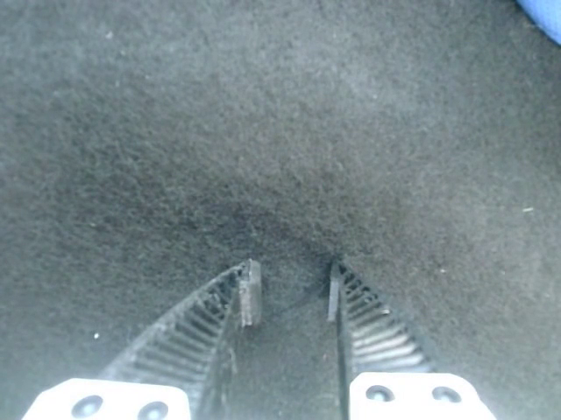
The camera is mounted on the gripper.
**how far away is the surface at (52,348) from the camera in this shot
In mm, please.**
123 mm

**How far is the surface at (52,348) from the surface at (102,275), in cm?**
2.7 cm

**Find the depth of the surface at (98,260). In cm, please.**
12.2 cm

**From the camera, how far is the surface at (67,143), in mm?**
121 mm

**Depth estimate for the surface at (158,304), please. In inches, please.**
4.9 in

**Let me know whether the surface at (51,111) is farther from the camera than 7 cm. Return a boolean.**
true

